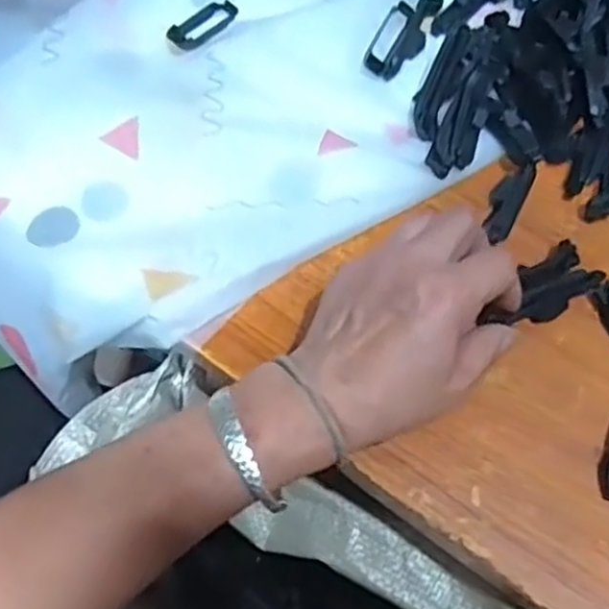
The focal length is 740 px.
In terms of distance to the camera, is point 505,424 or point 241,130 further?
point 241,130

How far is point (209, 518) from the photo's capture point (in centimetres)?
32.8

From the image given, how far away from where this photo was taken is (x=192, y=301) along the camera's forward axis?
421 millimetres

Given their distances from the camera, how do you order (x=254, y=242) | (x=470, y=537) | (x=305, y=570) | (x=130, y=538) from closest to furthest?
(x=130, y=538), (x=470, y=537), (x=254, y=242), (x=305, y=570)

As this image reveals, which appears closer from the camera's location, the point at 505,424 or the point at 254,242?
the point at 505,424

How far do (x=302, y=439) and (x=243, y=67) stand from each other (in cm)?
26.2

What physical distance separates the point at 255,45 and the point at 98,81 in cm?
10.3

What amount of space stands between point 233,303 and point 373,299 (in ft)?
0.36

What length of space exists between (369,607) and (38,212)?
17.19 inches

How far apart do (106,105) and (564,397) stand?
0.33 metres

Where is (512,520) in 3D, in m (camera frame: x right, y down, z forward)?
(0.106, 0.110, 0.370)

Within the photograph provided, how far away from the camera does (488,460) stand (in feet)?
1.26

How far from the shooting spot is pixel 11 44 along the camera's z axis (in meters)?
0.51

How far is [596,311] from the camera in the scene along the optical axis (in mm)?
410

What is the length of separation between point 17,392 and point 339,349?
31.8cm

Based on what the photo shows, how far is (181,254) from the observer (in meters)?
0.43

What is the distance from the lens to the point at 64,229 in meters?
0.45

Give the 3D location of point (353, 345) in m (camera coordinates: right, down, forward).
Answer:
(0.023, 0.019, 0.339)

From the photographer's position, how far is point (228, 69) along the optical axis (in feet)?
1.56

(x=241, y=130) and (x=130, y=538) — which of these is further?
(x=241, y=130)

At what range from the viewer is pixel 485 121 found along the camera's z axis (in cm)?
45.3

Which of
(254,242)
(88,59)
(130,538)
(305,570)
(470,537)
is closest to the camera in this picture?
(130,538)

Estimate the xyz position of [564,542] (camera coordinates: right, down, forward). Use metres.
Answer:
(0.130, 0.119, 0.363)
